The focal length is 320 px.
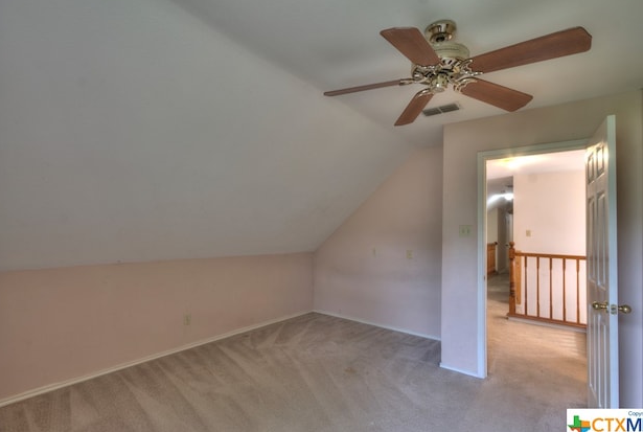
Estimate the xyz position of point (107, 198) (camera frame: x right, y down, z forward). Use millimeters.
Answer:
(-1534, -126, 2336)

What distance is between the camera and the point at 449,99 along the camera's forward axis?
257 cm

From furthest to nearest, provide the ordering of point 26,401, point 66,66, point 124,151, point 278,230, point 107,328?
point 278,230 → point 107,328 → point 26,401 → point 124,151 → point 66,66

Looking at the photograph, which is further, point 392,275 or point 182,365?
point 392,275

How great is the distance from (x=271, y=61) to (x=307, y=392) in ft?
8.05

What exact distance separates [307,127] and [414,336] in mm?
2847

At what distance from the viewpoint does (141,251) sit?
10.2ft

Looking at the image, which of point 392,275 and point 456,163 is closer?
point 456,163

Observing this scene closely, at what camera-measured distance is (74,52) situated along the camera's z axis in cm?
154

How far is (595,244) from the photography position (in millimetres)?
2180

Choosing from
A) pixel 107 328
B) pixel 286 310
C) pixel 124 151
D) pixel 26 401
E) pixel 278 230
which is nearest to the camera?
pixel 124 151

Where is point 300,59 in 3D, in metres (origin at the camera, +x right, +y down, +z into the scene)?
(-0.13, -0.99, 2.04)

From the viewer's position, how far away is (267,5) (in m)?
1.56

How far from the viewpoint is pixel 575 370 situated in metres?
2.97

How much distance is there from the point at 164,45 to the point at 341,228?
138 inches

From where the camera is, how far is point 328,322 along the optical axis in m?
4.54

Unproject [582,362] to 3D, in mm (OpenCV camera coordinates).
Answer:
(2565, 1437, 3148)

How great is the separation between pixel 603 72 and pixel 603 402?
6.79 feet

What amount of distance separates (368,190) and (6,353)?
12.6 feet

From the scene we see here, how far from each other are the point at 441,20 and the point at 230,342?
3.61 metres

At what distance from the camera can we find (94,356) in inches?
114

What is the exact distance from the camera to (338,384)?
271cm

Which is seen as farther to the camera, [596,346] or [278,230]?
[278,230]
